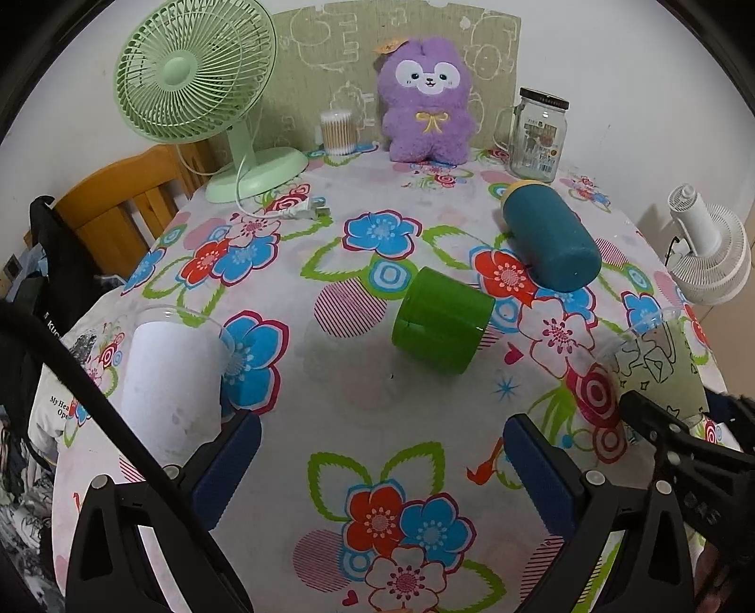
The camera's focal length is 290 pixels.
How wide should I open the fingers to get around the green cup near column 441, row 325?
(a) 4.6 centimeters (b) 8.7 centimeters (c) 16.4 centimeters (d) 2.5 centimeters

(a)

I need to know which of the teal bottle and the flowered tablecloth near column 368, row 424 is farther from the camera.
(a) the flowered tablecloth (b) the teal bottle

(b)

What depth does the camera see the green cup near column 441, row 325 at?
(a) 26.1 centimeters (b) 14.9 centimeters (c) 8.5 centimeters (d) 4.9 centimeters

(b)

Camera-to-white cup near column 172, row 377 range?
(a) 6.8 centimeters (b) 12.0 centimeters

(b)

